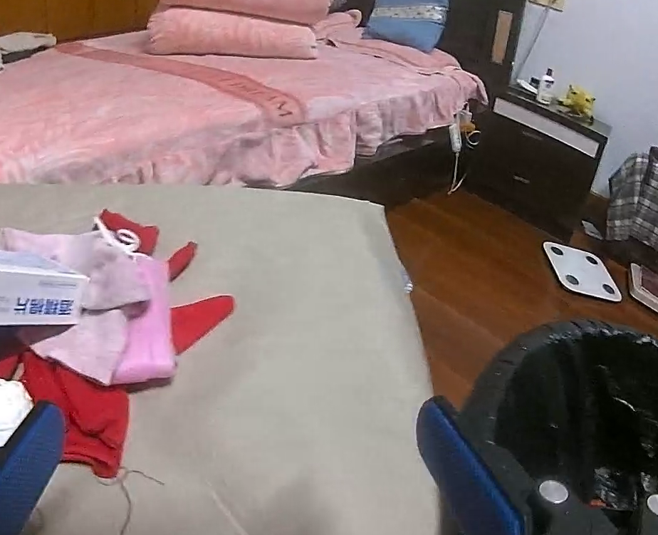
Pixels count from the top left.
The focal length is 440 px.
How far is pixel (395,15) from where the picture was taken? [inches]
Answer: 71.1
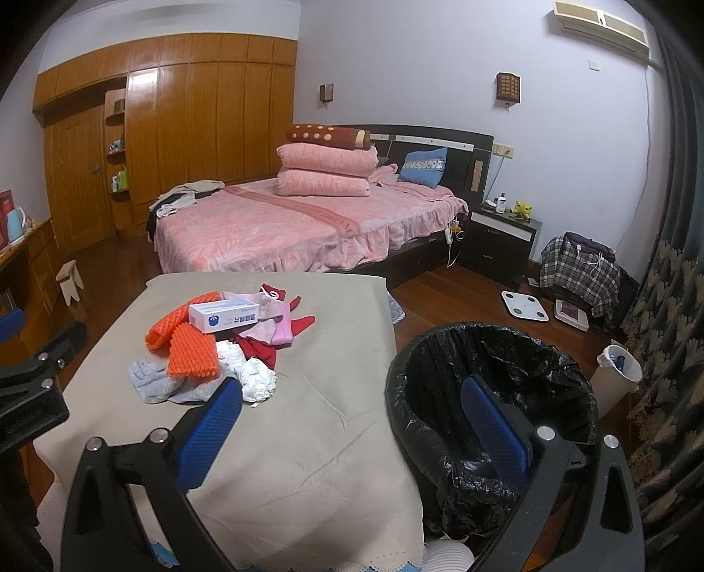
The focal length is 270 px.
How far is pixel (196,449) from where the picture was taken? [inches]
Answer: 2.8
